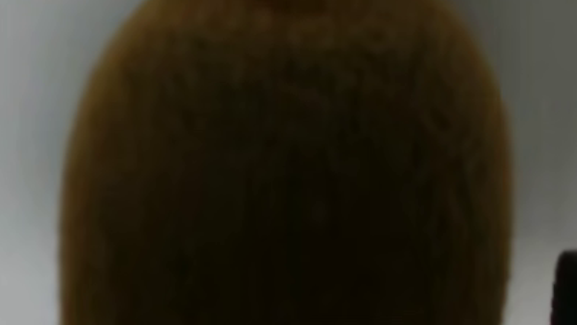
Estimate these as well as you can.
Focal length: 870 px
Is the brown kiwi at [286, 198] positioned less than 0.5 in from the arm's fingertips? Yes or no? no
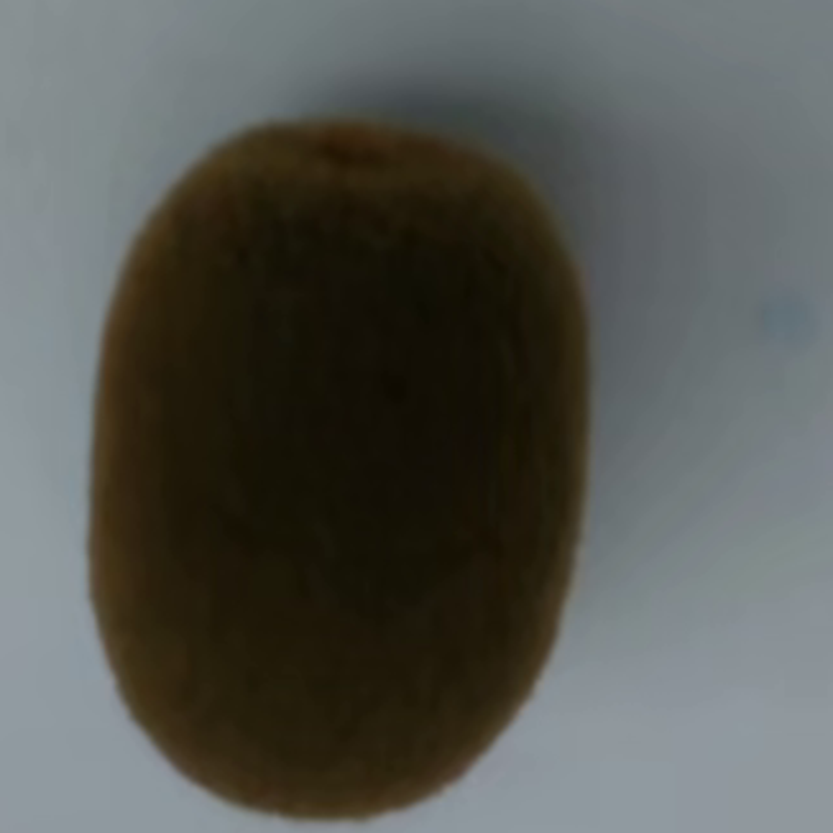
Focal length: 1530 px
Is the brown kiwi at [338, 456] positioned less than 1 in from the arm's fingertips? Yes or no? no
